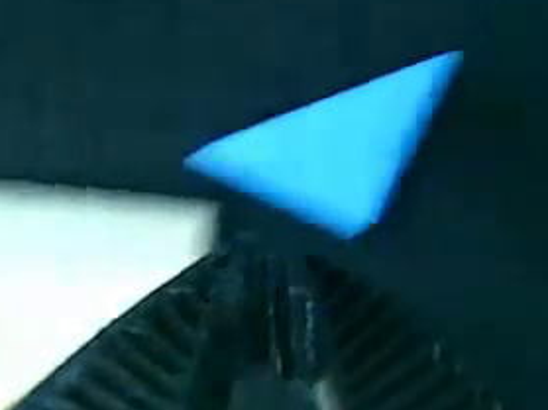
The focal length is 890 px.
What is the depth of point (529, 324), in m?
0.17
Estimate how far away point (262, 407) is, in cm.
17.6
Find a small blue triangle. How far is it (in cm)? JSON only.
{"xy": [327, 144], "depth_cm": 16.2}
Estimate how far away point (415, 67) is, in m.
0.16
